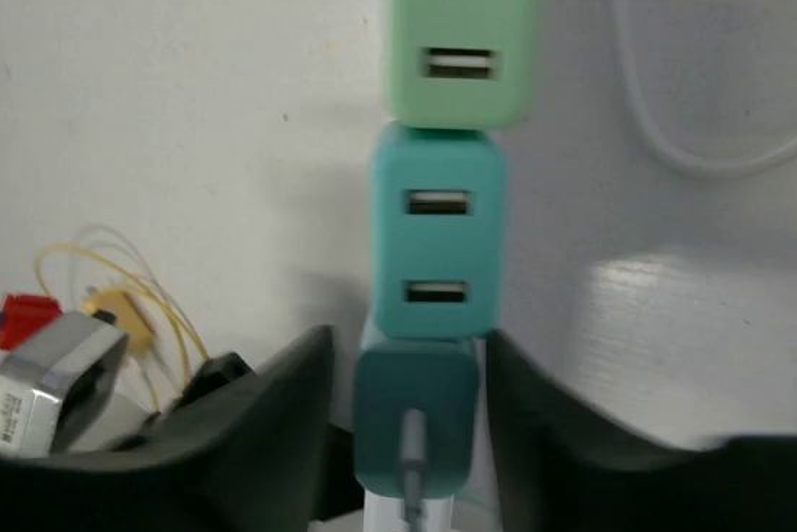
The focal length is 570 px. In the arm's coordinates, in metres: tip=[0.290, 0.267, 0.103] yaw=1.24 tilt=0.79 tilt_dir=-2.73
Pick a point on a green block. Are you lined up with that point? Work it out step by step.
Green block: at (460, 12)
Where the gripper would land if it went straight down: (547, 255)
Error right in the picture ≈ 0.027 m (measured in the arm's xy plane; from this camera angle, the point appears left of the landing spot)
Error up in the picture ≈ 0.075 m
Picture right, in the arm's axes = (cos(yaw), sin(yaw)) = (cos(1.24), sin(1.24)) = (0.325, 0.946)
Picture up, in the arm's axes = (-sin(yaw), cos(yaw)) = (-0.946, 0.325)
Move = error right × picture right + error up × picture up = 0.027 × (0.325, 0.946) + 0.075 × (-0.946, 0.325) = (-0.062, 0.050) m
Target = tip + move = (0.290, 0.267) + (-0.062, 0.050) = (0.228, 0.317) m
Length of the move = √((-0.062)² + 0.050²) = 0.080 m
Lined up (within 0.02 m)? 0.080 ≥ 0.02, so no
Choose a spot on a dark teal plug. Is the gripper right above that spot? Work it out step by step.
Dark teal plug: at (415, 381)
Where the gripper would land if it went straight down: (547, 255)
Error right in the picture ≈ 0.021 m (measured in the arm's xy plane; from this camera angle, the point appears left of the landing spot)
Error up in the picture ≈ 0.005 m (measured in the arm's xy plane; from this camera angle, the point appears below the landing spot)
Picture right, in the arm's axes = (cos(yaw), sin(yaw)) = (cos(1.24), sin(1.24)) = (0.325, 0.946)
Picture up, in the arm's axes = (-sin(yaw), cos(yaw)) = (-0.946, 0.325)
Move = error right × picture right + error up × picture up = 0.021 × (0.325, 0.946) + 0.005 × (-0.946, 0.325) = (0.002, 0.021) m
Target = tip + move = (0.290, 0.267) + (0.002, 0.021) = (0.292, 0.288) m
Length of the move = √(0.002² + 0.021²) = 0.021 m
Lined up (within 0.02 m)? 0.021 ≥ 0.02, so no
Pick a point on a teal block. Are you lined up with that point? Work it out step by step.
Teal block: at (438, 229)
Where the gripper would land if it went straight down: (547, 255)
Error right in the picture ≈ 0.024 m (measured in the arm's xy plane; from this camera angle, the point appears left of the landing spot)
Error up in the picture ≈ 0.038 m
Picture right, in the arm's axes = (cos(yaw), sin(yaw)) = (cos(1.24), sin(1.24)) = (0.325, 0.946)
Picture up, in the arm's axes = (-sin(yaw), cos(yaw)) = (-0.946, 0.325)
Move = error right × picture right + error up × picture up = 0.024 × (0.325, 0.946) + 0.038 × (-0.946, 0.325) = (-0.028, 0.035) m
Target = tip + move = (0.290, 0.267) + (-0.028, 0.035) = (0.262, 0.302) m
Length of the move = √((-0.028)² + 0.035²) = 0.045 m
Lined up (within 0.02 m)? 0.045 ≥ 0.02, so no
